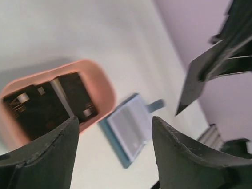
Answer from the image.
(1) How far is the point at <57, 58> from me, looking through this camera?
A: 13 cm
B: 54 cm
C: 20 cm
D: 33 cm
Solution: D
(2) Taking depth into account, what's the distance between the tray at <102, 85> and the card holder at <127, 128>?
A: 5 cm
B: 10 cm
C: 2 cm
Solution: B
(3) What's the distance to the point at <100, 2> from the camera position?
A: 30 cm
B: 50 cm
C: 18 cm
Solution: B
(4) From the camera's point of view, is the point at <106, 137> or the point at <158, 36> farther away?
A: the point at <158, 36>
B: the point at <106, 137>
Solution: A
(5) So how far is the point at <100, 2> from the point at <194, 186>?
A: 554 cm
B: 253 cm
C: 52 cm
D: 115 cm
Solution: C
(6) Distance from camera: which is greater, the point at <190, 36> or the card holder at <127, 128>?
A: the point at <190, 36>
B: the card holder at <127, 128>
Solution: A
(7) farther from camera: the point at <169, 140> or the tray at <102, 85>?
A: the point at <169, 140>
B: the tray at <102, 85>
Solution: B
